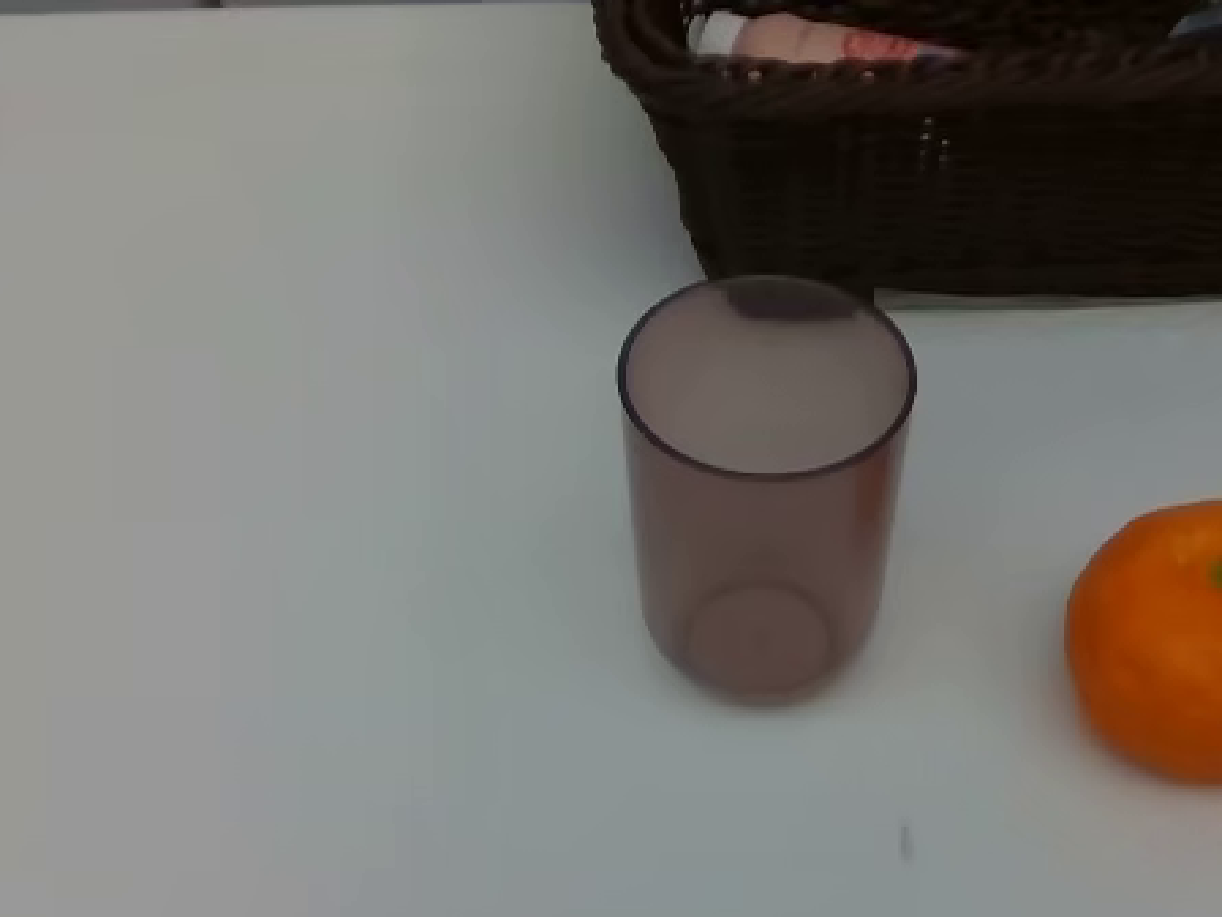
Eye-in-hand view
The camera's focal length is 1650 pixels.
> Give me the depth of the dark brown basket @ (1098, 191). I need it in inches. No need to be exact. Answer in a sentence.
The dark brown basket @ (1098, 191) has a depth from the camera of 20 inches.
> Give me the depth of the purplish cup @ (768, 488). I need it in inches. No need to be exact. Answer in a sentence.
The purplish cup @ (768, 488) has a depth from the camera of 15 inches.
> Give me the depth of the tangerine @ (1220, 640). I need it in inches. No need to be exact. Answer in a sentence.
The tangerine @ (1220, 640) has a depth from the camera of 16 inches.
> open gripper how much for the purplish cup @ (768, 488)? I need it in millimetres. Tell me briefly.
The purplish cup @ (768, 488) is roughly 64 millimetres across.
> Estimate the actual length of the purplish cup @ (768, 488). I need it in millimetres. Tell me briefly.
Along its longest axis, the purplish cup @ (768, 488) measures 111 millimetres.
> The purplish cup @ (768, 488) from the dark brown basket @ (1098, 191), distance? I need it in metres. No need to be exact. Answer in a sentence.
In the real scene, the purplish cup @ (768, 488) and the dark brown basket @ (1098, 191) are separated by 0.19 metres, point to point.
